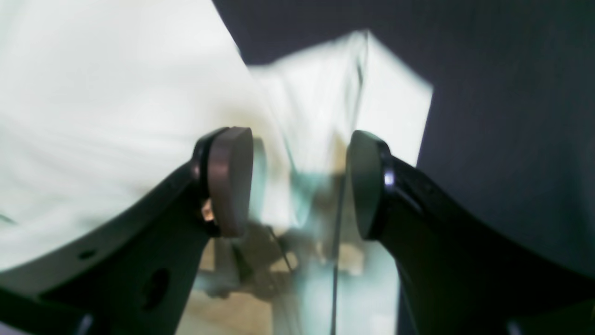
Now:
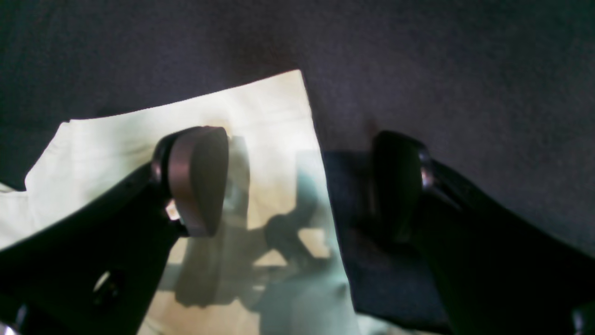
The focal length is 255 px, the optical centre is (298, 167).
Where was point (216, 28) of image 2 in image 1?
out of view
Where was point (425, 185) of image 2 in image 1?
on the gripper
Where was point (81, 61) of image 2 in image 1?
out of view
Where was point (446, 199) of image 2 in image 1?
on the gripper
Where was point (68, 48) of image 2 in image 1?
out of view
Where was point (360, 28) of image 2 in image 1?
out of view
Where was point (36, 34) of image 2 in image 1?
out of view
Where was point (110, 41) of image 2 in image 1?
out of view
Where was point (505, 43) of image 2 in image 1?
out of view
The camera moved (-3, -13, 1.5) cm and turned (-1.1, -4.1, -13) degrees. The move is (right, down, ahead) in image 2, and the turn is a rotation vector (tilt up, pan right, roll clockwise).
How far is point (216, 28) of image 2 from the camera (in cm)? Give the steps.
Same point in image 1: out of view, so can't triangulate
Depth ≈ 12.7 cm
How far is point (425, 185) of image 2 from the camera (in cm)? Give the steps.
Same point in image 1: it moves with the camera, so can't triangulate
Depth ≈ 7.0 cm
